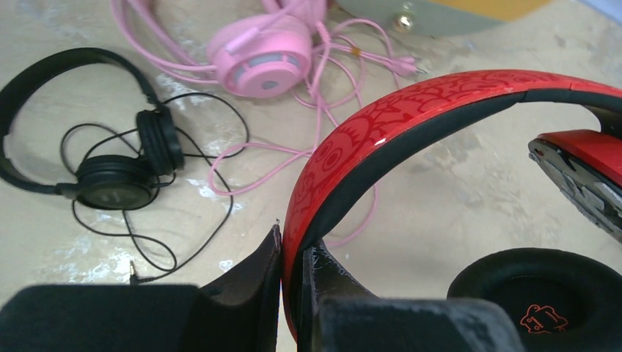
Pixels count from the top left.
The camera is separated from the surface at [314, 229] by 10.8 cm.
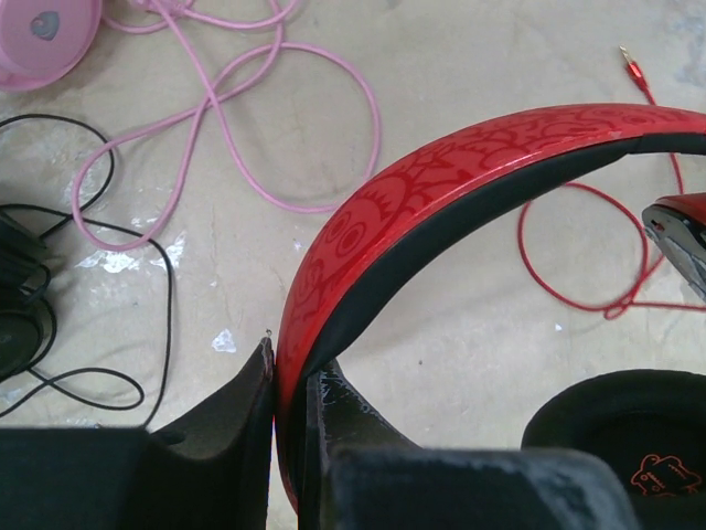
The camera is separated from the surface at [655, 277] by 39.1 cm.
